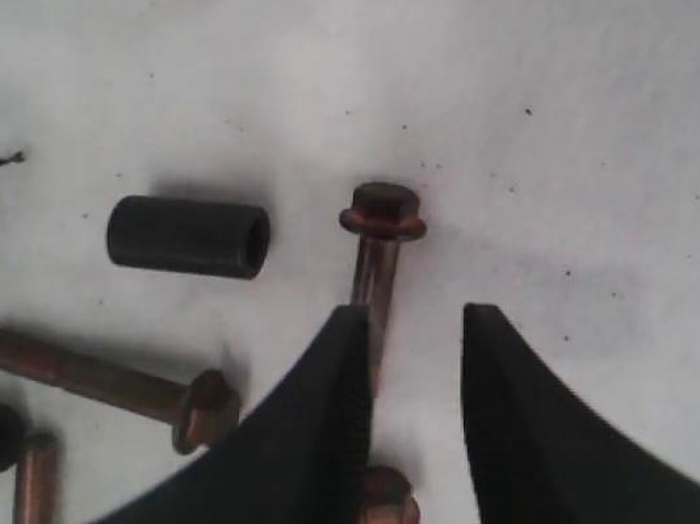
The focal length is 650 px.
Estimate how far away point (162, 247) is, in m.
0.152
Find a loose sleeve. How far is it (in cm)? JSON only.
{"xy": [188, 235], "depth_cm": 15.2}
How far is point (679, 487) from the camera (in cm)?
6.4
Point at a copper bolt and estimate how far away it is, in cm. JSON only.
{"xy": [382, 238], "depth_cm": 15.2}
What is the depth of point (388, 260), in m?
0.157
